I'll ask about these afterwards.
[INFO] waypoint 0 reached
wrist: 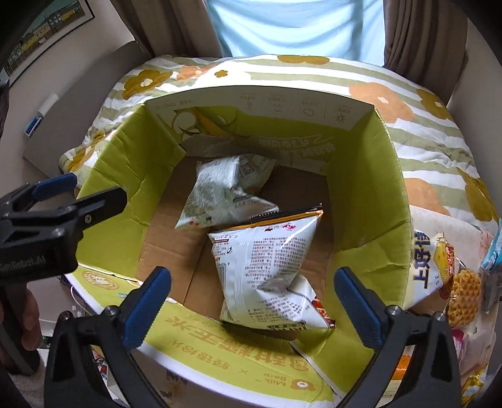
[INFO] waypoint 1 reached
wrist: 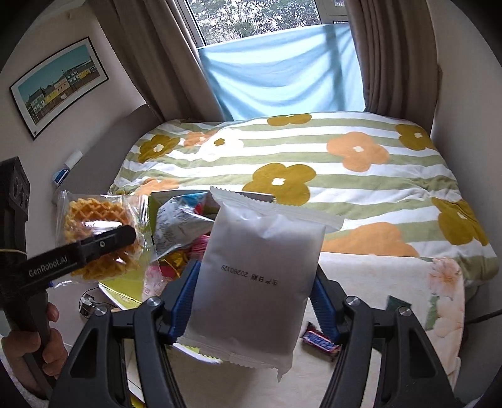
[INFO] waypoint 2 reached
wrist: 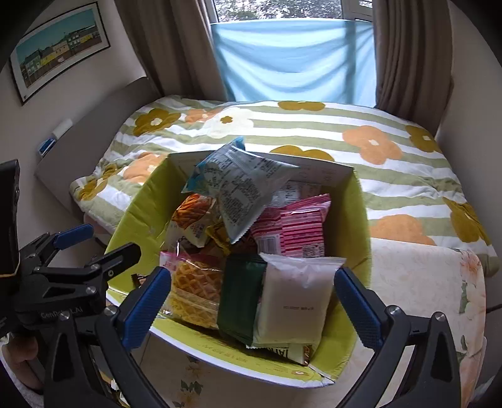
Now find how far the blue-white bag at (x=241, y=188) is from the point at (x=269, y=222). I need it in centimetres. 4.6
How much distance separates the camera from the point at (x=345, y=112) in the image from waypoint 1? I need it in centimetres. 88.4
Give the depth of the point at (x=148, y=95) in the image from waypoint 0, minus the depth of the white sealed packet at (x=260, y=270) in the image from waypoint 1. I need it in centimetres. 62.4
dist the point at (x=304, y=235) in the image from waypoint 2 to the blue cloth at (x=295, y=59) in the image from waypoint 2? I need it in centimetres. 130.8
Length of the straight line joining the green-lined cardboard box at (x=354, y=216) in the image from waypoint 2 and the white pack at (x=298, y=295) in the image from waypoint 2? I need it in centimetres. 10.5
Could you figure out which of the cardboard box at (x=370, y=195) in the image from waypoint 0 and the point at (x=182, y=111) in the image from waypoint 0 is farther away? point at (x=182, y=111) in the image from waypoint 0
